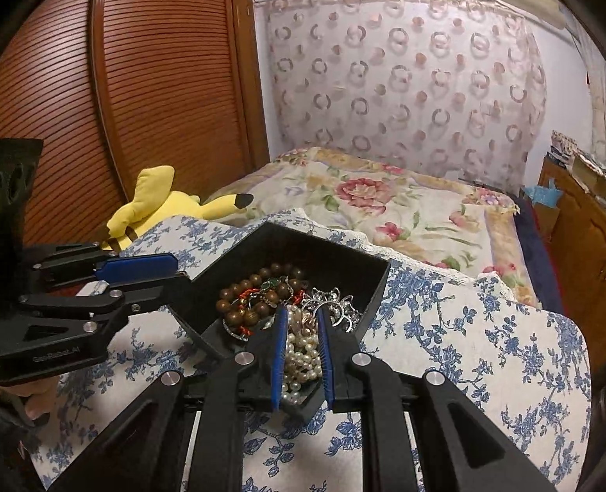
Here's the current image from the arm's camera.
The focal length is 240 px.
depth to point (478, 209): 847 millimeters
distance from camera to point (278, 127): 2076 millimeters
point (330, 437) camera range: 127 millimeters
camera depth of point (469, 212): 836 millimeters
